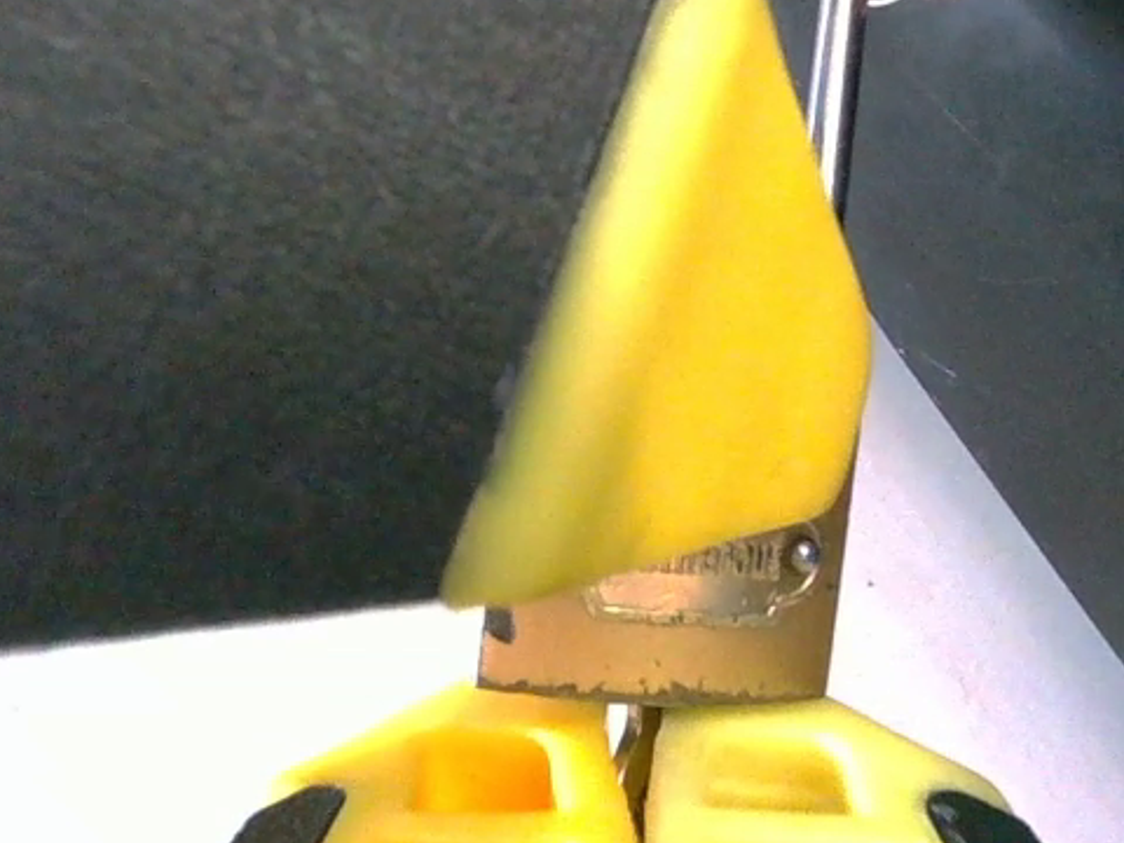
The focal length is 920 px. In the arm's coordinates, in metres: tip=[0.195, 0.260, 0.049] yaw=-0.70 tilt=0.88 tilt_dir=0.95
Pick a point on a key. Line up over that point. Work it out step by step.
Key: at (628, 745)
Where the gripper would land: (635, 688)
Gap right in the picture ≈ 0.002 m
Gap up in the picture ≈ -0.005 m
Picture right, in the arm's axes = (cos(yaw), sin(yaw)) = (cos(-0.70), sin(-0.70)) = (0.765, -0.644)
Picture up, in the arm's axes = (-sin(yaw), cos(yaw)) = (0.644, 0.765)
Move = gap right × picture right + gap up × picture up = 0.002 × (0.765, -0.644) + (-0.005) × (0.644, 0.765) = (-0.002, -0.005) m
Target = tip + move = (0.195, 0.260) + (-0.002, -0.005) = (0.193, 0.255) m
Length of the move = √((-0.002)² + (-0.005)²) = 0.005 m
Lined up already (within 0.02 m)? 0.005 < 0.02, so yes
